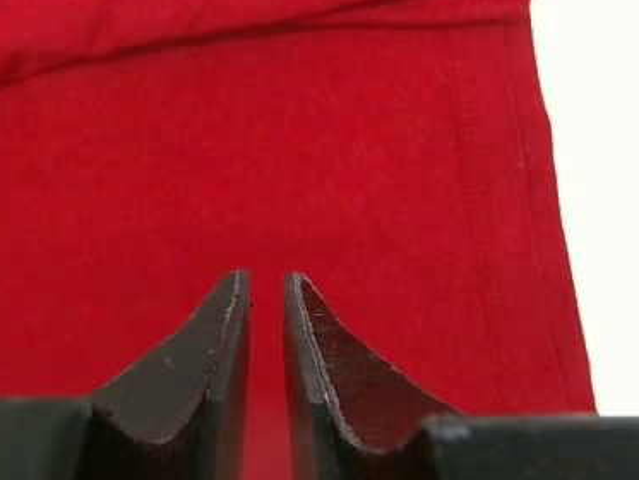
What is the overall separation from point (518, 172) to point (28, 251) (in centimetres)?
20.0

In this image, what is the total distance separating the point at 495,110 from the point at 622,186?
0.060 metres

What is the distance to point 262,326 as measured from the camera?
0.894 ft

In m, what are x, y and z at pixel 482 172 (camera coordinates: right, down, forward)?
(0.063, -0.027, 0.269)

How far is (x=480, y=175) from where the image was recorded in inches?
10.58

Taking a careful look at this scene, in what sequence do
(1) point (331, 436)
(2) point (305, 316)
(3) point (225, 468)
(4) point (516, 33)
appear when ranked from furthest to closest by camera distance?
(4) point (516, 33), (2) point (305, 316), (3) point (225, 468), (1) point (331, 436)

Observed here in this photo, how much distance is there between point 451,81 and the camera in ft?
0.873

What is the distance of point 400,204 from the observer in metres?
0.269

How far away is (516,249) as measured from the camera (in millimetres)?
271

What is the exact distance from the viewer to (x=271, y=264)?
271 mm

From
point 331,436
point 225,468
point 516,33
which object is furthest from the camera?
point 516,33

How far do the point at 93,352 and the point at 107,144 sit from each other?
85 millimetres

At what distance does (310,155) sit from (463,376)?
106 mm

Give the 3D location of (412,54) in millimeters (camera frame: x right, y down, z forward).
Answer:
(36, -74, 266)

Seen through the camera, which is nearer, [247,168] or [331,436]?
[331,436]

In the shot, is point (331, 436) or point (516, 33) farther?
point (516, 33)

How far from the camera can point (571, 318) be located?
0.273 m

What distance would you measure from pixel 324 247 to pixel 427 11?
100 mm

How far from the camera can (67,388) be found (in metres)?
0.274

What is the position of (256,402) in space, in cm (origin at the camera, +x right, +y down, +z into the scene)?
(-2.6, 6.5, 27.6)

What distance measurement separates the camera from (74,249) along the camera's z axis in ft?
0.888

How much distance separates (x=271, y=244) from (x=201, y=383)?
18.6 centimetres

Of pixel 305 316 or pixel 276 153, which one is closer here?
pixel 305 316
